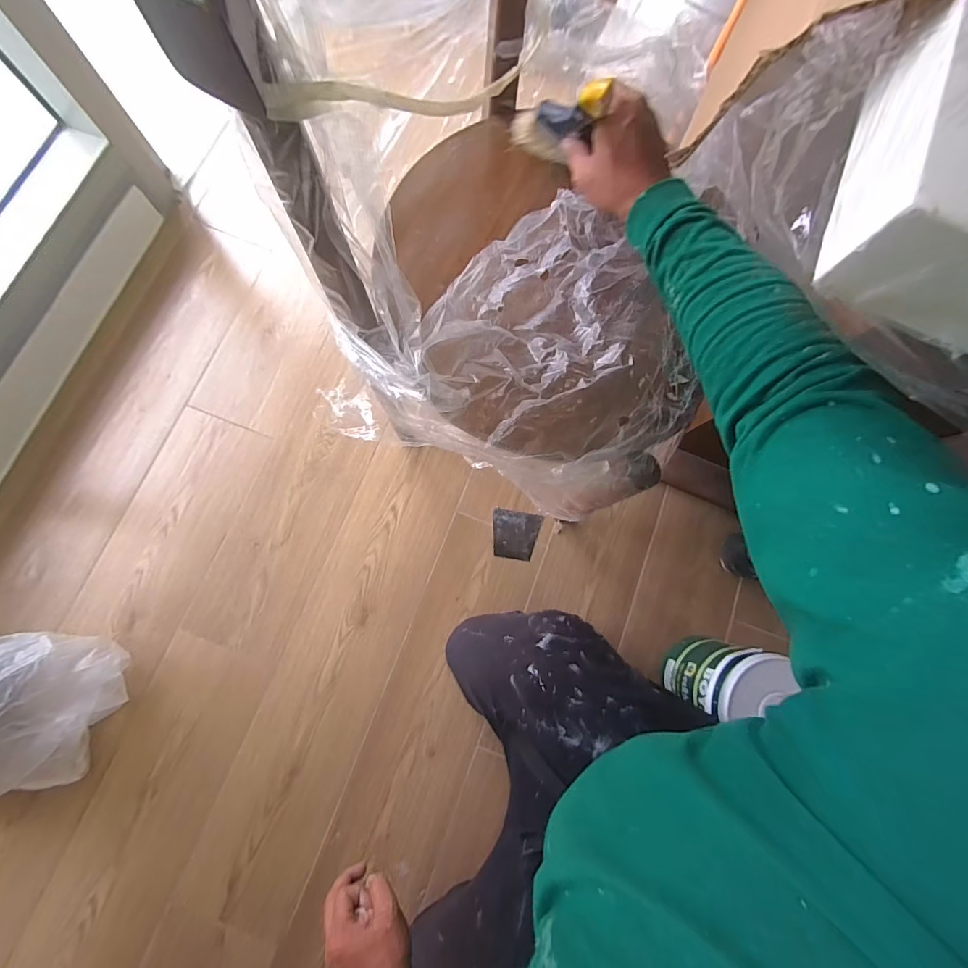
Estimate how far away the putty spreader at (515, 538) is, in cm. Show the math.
Opposite edges: (518, 511), (518, 561)
Real size ≈ 10.2 cm
Size in the image = 561 − 511 = 50 px
Focal length ≈ 420 px
Depth = focal length × real size ÷ size in the image = 420 × 10.2 ÷ 50 = 85.7 cm
